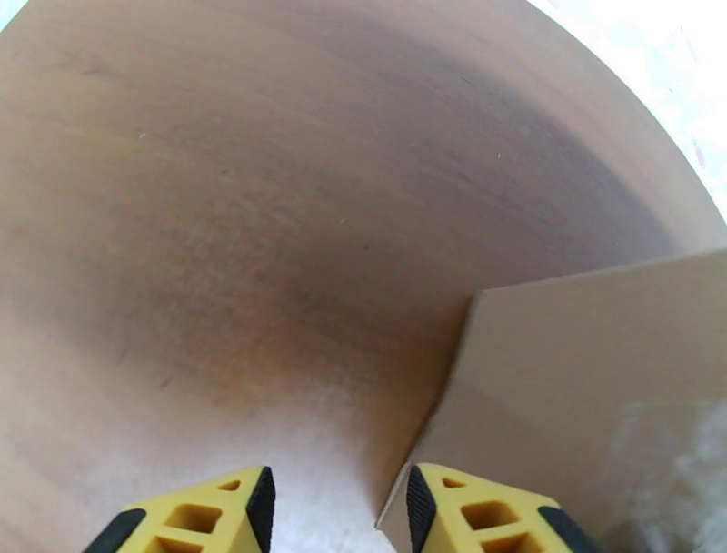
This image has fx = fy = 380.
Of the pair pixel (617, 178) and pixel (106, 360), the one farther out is pixel (617, 178).
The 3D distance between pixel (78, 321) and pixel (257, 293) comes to 8.8 centimeters.
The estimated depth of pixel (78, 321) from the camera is 14.4 centimeters.
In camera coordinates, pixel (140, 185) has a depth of 15.8 centimeters.
